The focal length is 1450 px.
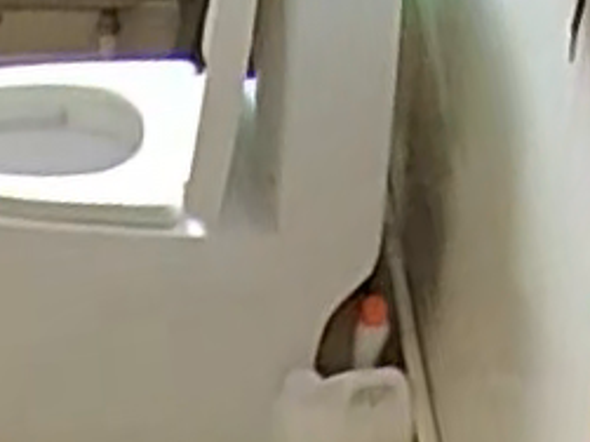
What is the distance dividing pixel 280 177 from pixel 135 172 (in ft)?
0.82

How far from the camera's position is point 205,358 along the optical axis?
1647mm

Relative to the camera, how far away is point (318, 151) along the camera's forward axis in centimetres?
157.5

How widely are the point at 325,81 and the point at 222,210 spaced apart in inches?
7.10

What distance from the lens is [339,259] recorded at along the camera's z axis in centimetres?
158.6

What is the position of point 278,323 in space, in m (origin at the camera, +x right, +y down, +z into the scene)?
(-0.019, 0.112, 1.603)

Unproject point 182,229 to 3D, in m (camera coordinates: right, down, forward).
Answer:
(-0.120, 0.009, 1.544)

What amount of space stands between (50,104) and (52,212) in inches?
11.27

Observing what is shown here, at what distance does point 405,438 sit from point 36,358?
0.45 metres

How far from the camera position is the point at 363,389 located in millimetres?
1601

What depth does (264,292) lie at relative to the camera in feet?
5.17

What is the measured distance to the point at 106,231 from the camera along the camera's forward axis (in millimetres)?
1566

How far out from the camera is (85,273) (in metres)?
1.62

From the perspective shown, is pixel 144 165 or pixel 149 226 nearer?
pixel 149 226

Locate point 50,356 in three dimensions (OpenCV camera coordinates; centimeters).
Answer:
(-29.0, 16.0, 172.3)

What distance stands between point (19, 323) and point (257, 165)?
0.36 metres

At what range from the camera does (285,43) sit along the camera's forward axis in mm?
1561

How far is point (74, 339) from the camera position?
1688 millimetres

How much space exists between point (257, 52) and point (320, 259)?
24.7cm
